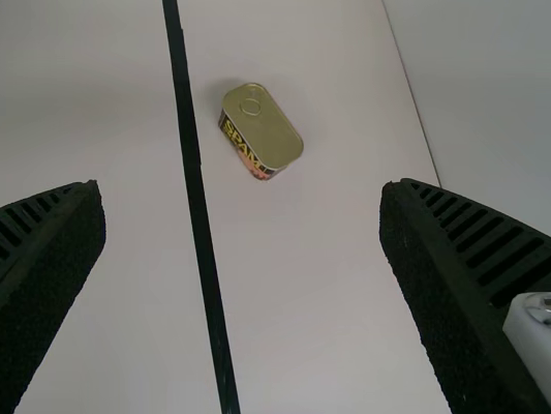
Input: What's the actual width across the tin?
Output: 6.4 cm.
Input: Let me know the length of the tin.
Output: 10.3 cm.
